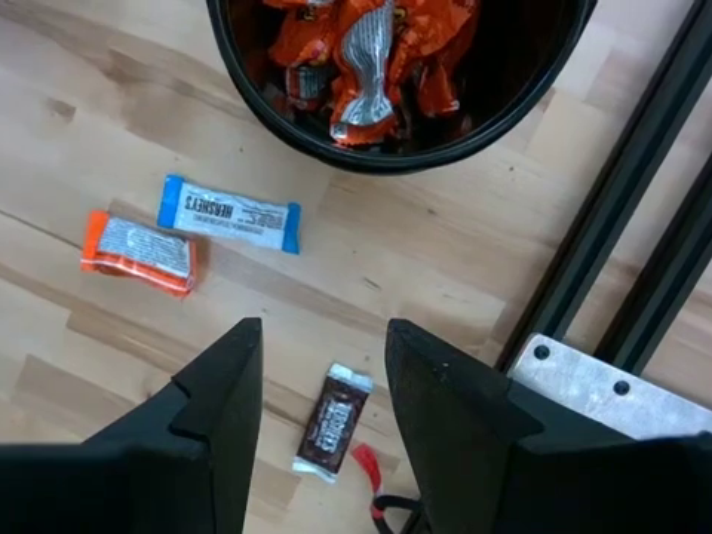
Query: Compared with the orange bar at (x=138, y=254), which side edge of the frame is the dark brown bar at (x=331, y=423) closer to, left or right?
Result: Right
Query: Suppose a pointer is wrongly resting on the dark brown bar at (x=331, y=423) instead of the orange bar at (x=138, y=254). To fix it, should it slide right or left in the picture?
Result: Left
